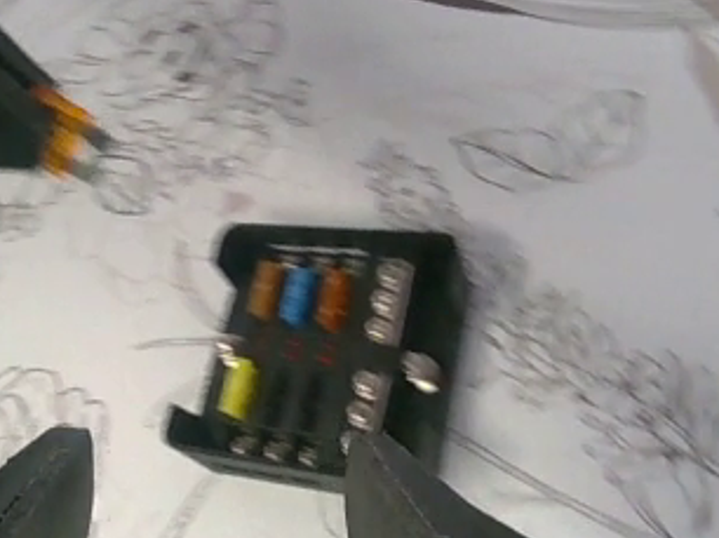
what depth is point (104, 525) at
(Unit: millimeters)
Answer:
Approximately 331mm.
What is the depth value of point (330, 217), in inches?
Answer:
Roughly 14.3in.
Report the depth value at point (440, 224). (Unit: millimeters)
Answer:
Approximately 348mm.
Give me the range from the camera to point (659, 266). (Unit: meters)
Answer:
About 0.318m from the camera.
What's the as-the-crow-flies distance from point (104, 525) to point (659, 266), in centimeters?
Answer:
21.5cm or so.
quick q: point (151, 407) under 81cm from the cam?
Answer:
yes
